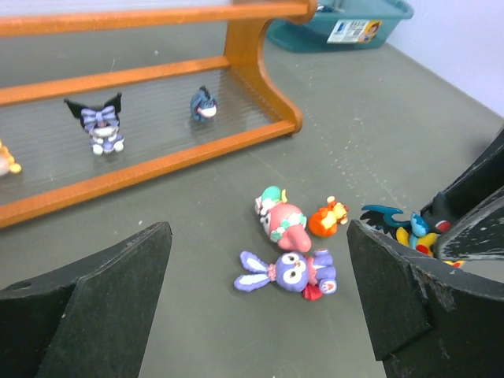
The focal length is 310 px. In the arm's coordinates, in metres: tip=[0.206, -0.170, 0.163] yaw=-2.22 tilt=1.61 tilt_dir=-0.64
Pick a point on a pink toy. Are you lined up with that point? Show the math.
Pink toy: at (282, 220)
Spot straight below the gripper: (225, 329)
Offset right in the image ≈ 0.042 m
Offset up in the image ≈ 0.088 m
Image right, in the arm's axes = (cos(yaw), sin(yaw)) = (cos(-2.22), sin(-2.22)) = (-0.605, -0.797)
Image up, in the arm's axes = (-sin(yaw), cos(yaw)) = (0.797, -0.605)
Move = offset right × image right + offset up × image up = 0.042 × (-0.605, -0.797) + 0.088 × (0.797, -0.605) = (0.045, -0.087) m
New position = tip + move = (0.206, -0.170) + (0.045, -0.087) = (0.251, -0.257) m
Length of the move = √(0.045² + (-0.087)²) = 0.098 m
Lined up (within 0.02 m)? 0.098 ≥ 0.02, so no
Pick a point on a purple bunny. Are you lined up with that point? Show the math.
Purple bunny: at (310, 276)
Spot straight below the gripper: (225, 329)
Offset right in the image ≈ 0.071 m
Offset up in the image ≈ 0.042 m
Image right, in the arm's axes = (cos(yaw), sin(yaw)) = (cos(-2.22), sin(-2.22)) = (-0.605, -0.797)
Image up, in the arm's axes = (-sin(yaw), cos(yaw)) = (0.797, -0.605)
Move = offset right × image right + offset up × image up = 0.071 × (-0.605, -0.797) + 0.042 × (0.797, -0.605) = (-0.009, -0.082) m
New position = tip + move = (0.206, -0.170) + (-0.009, -0.082) = (0.197, -0.252) m
Length of the move = √((-0.009)² + (-0.082)²) = 0.082 m
Lined up (within 0.02 m)? 0.082 ≥ 0.02, so no
